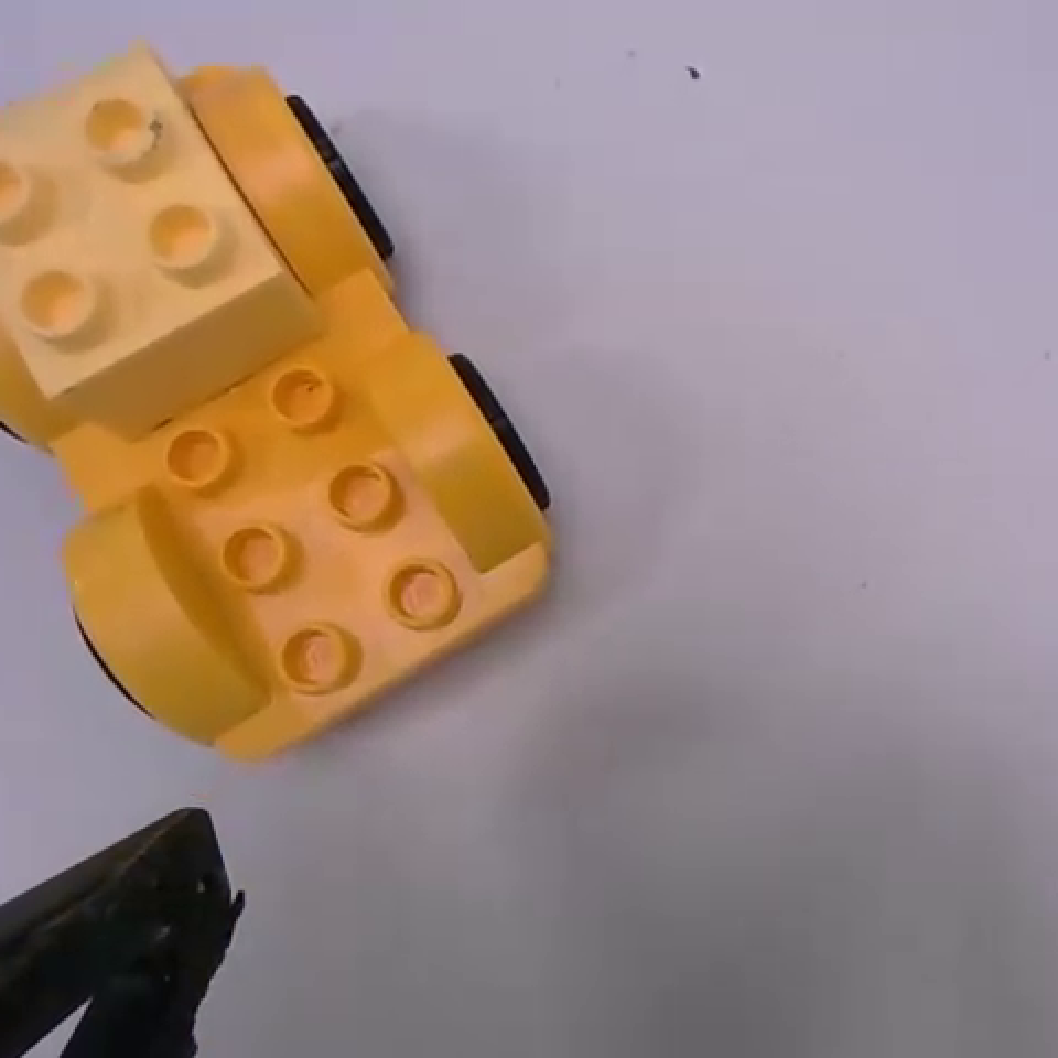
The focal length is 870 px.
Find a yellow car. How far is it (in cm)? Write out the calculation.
Location: (400, 519)
Opposite edges: (40, 96), (390, 687)
Apparent size = √((390 − 40)² + (687 − 96)²) = 687 px
Physical size ≈ 8.6 cm
Depth = focal length × physical size / apparent size = 870 × 8.6 / 687 = 10.9 cm
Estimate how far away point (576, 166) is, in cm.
15.0
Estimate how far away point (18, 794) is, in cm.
12.9
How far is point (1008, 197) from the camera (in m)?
0.153
